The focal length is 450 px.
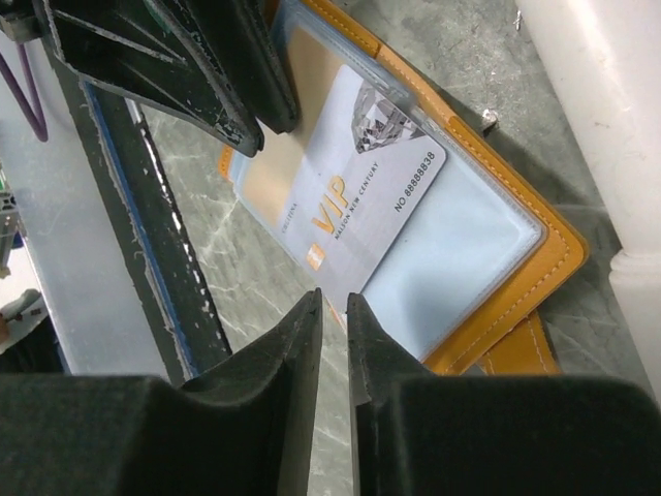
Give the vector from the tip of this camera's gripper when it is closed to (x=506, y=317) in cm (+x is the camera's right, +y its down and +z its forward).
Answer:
(5.3, 0.3, -1.6)

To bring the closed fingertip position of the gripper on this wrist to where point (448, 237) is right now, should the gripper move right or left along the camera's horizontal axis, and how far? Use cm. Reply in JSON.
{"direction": "right", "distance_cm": 3.7}

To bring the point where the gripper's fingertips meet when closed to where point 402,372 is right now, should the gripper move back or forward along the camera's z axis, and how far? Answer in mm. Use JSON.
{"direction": "back", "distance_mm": 69}

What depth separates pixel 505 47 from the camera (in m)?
0.13

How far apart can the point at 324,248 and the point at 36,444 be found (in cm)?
16.0

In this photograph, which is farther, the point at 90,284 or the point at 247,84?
the point at 90,284

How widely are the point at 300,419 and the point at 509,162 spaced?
9.8 cm

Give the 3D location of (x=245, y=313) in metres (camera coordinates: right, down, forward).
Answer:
(-0.052, 0.040, 0.280)

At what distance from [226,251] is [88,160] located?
212 mm

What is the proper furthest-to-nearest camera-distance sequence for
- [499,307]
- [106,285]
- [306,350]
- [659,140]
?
[106,285] > [499,307] > [306,350] > [659,140]

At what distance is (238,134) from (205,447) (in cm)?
13.7

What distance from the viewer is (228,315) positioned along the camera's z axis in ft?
0.97

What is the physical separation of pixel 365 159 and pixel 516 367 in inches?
3.46

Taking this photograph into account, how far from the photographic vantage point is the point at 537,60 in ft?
0.41

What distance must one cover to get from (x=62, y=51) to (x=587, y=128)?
0.18 m

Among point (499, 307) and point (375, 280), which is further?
point (375, 280)

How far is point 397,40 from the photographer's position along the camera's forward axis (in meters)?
0.15

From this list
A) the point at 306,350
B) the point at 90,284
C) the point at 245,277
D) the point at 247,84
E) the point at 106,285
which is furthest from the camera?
the point at 90,284

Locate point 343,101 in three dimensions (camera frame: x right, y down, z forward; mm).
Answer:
(5, -53, 163)

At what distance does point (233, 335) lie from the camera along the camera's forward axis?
297 mm

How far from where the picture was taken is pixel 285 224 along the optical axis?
205mm

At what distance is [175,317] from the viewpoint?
35.6 cm

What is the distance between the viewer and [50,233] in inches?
23.11

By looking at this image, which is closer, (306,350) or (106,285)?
(306,350)

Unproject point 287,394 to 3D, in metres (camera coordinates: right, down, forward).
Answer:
(-0.008, 0.026, 0.080)

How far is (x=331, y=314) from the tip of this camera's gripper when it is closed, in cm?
7.0

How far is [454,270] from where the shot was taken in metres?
0.14
